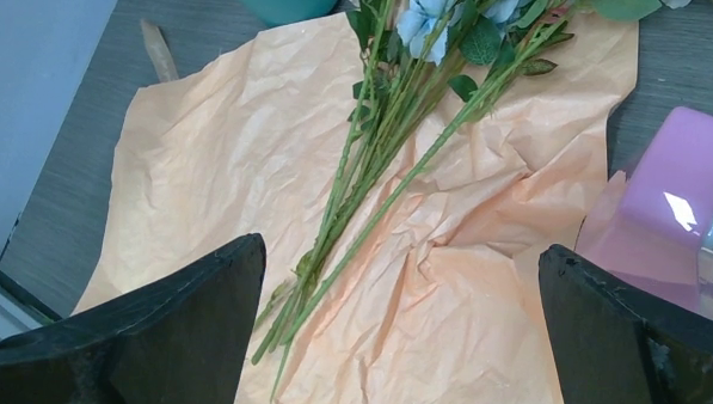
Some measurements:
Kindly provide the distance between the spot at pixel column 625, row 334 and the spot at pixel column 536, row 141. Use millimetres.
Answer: 290
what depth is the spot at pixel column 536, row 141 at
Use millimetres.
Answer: 356
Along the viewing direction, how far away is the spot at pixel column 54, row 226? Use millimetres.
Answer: 664
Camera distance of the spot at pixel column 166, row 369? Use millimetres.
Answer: 95
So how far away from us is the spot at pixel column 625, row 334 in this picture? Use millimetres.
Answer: 86
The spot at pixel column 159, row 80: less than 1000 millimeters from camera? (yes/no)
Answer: yes
